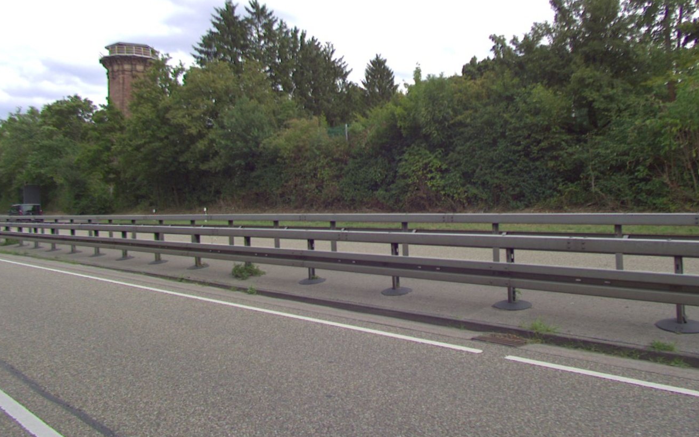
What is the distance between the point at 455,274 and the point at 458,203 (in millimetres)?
20467

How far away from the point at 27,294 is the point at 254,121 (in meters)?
31.6

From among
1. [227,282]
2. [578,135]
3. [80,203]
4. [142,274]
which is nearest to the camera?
[227,282]

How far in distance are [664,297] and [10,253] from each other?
70.7 ft

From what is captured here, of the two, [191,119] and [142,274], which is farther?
[191,119]

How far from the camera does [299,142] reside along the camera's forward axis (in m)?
36.2

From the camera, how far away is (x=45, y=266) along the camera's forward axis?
14921 millimetres

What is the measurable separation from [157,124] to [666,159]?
127ft

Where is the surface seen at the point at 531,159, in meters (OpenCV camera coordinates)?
(8.81, -2.76, 25.33)

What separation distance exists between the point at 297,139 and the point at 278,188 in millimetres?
3926

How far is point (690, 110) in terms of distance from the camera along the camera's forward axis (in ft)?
64.7

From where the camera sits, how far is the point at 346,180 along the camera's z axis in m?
33.3

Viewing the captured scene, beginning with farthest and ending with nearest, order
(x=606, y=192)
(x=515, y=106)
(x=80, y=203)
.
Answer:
1. (x=80, y=203)
2. (x=515, y=106)
3. (x=606, y=192)

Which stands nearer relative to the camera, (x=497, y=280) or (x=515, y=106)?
(x=497, y=280)

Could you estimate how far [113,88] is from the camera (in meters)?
78.0

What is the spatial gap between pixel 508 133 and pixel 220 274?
1776 cm

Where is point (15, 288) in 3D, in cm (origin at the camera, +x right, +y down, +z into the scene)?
(-648, 131, 1065)

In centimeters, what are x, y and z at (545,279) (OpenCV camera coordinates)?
(238, 71, 634)

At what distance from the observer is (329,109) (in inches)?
2330

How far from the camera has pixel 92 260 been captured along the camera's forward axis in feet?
51.0

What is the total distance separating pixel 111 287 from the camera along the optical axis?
1040cm

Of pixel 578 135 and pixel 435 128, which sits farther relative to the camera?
pixel 435 128

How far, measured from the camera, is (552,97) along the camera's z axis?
76.0ft
